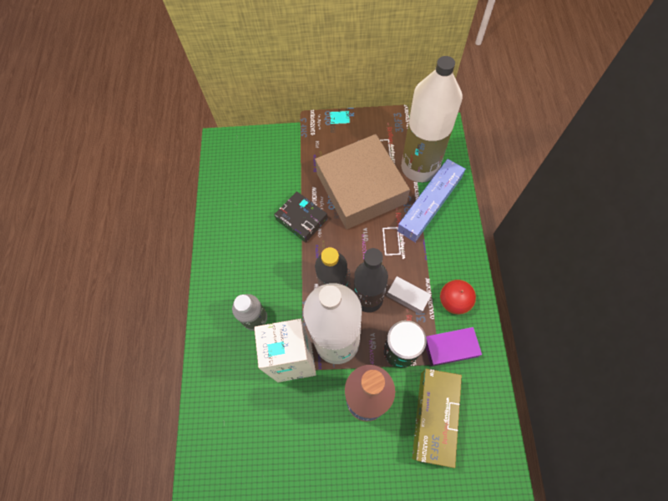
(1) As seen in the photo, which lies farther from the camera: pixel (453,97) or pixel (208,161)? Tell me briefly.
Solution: Pixel (208,161) is farther.
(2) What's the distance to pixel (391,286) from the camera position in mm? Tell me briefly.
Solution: Depth: 905mm.
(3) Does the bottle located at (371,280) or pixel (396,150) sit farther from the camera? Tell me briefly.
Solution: That's pixel (396,150).
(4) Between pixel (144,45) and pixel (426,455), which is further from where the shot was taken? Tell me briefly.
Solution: I'd go with pixel (144,45).
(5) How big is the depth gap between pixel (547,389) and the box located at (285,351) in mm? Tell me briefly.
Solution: Roughly 699mm.
